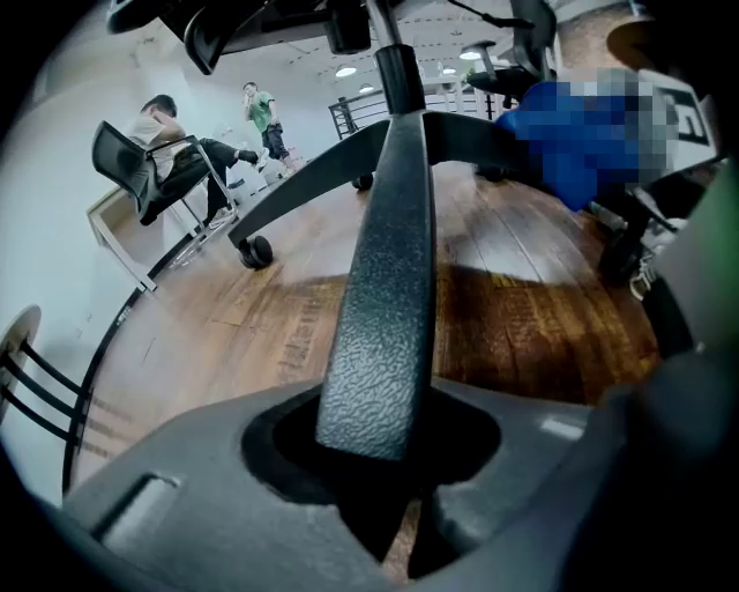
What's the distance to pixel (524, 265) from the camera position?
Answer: In this image, the depth of pixel (524, 265) is roughly 17.6 cm.
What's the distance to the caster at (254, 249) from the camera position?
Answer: In this image, the depth of the caster at (254, 249) is roughly 30.8 cm.
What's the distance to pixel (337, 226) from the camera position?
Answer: In this image, the depth of pixel (337, 226) is roughly 36.4 cm.
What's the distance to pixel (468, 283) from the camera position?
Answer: In this image, the depth of pixel (468, 283) is roughly 18.2 cm.
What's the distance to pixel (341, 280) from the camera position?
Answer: In this image, the depth of pixel (341, 280) is roughly 24.0 cm.
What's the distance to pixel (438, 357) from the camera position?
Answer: In this image, the depth of pixel (438, 357) is roughly 14.1 cm.
